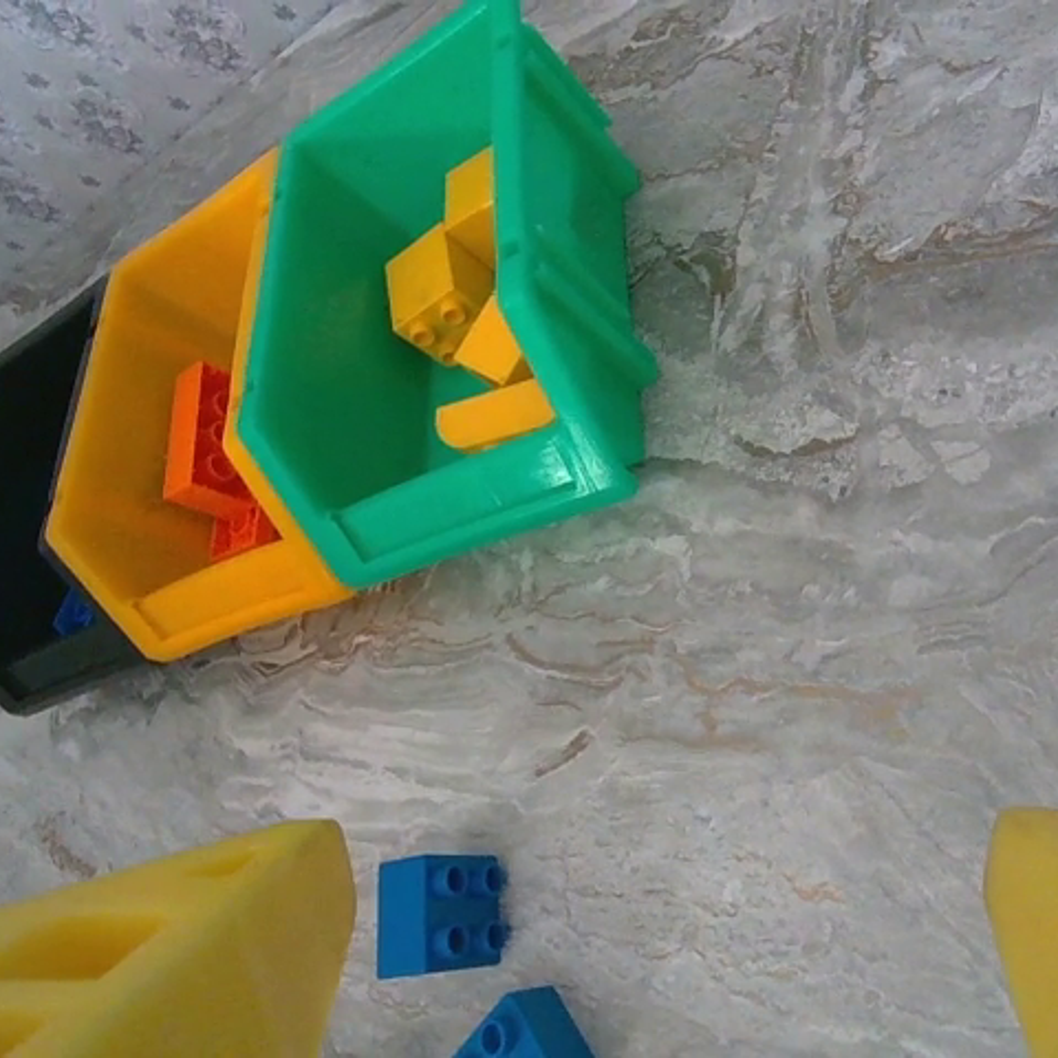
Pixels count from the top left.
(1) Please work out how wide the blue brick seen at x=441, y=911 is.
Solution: Approx. 3.8 centimetres
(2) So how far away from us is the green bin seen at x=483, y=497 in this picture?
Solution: Approx. 27.0 centimetres
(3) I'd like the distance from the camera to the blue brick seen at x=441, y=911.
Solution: Approx. 24.8 centimetres
